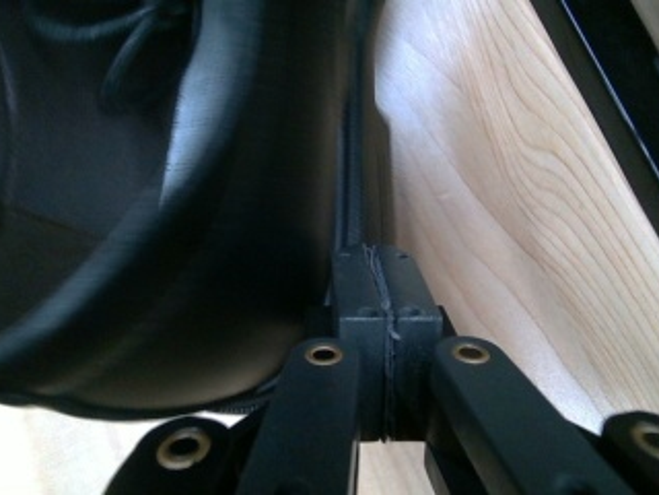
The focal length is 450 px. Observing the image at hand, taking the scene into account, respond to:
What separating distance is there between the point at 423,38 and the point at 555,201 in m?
0.087

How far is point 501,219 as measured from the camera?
0.580 feet

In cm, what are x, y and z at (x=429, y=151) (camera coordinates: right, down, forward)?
(4.0, -3.9, 18.0)

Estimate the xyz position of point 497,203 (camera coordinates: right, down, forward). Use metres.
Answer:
(0.067, -0.018, 0.178)

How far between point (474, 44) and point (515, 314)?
0.114m

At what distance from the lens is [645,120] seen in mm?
178

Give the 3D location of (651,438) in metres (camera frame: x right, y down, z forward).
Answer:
(0.041, 0.024, 0.057)

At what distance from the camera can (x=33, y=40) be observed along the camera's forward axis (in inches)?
7.22

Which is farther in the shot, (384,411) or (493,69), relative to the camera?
(493,69)

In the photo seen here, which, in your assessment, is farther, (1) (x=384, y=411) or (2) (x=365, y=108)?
(2) (x=365, y=108)

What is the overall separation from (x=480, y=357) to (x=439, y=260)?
0.339 feet

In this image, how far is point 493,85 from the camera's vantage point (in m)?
0.186

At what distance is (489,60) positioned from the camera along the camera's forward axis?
0.188 metres

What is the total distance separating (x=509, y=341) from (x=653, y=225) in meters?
0.076

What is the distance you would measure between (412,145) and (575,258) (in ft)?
0.256

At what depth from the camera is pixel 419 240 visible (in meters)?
0.174

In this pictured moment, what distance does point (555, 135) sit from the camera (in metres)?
0.183

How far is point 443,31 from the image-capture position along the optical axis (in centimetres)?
19.0

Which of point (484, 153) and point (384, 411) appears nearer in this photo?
point (384, 411)

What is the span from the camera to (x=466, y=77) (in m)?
0.186
